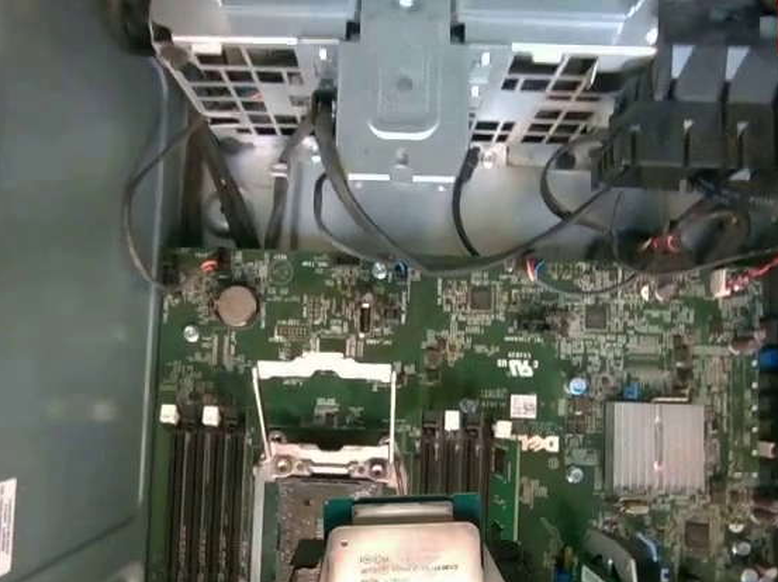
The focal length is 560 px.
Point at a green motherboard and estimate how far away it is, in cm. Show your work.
Position in the image: (594, 415)
Edges: (155, 434), (756, 447)
Apparent size = √((756 - 155)² + (447 - 434)²) = 601 px
Actual size ≈ 30.0 cm
Depth = focal length × actual size / apparent size = 560 × 30.0 / 601 = 28.0 cm
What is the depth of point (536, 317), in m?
0.282
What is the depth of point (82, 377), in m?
0.218
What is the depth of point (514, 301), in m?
0.282
